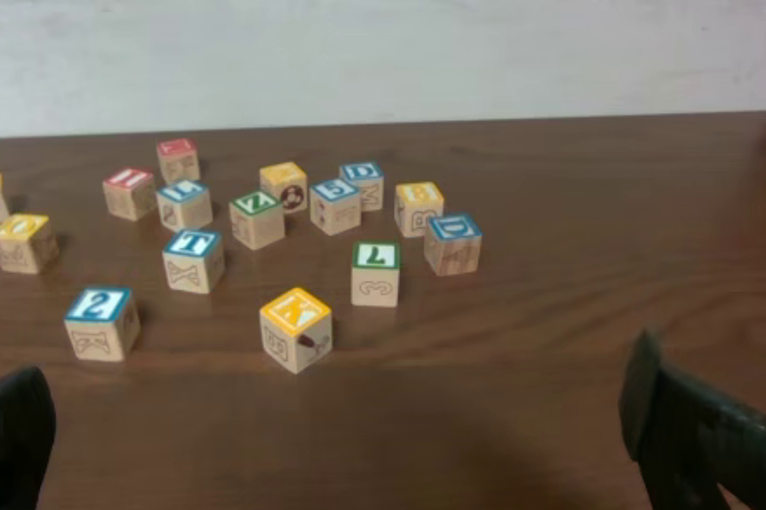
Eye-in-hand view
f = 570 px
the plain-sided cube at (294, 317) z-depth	0.31 meters.
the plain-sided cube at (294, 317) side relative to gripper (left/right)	Left.
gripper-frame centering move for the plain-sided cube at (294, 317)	Left 0.02 meters and down 0.11 meters.
